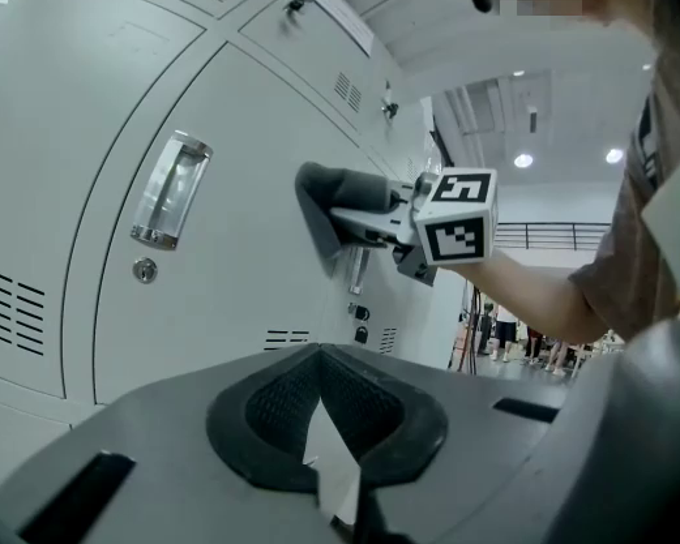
Input: farther from camera: the point at 216,298 or the point at 170,227?
Output: The point at 216,298
Input: farther from camera: the point at 396,165 or the point at 362,251?
Output: The point at 396,165
Input: farther from camera: the point at 342,91 or the point at 174,196?
Output: The point at 342,91
Input: What's the distance from my viewpoint to the point at 317,241?
Output: Approx. 0.26 meters
Input: what's the real distance the point at 317,241 to the point at 362,251
Output: Approx. 0.11 meters
Input: What's the straight distance from the point at 342,91 over to the point at 396,165?
Output: Approx. 0.21 meters
Input: The point at 174,196 to the point at 216,298, how far?
Output: Approx. 0.11 meters
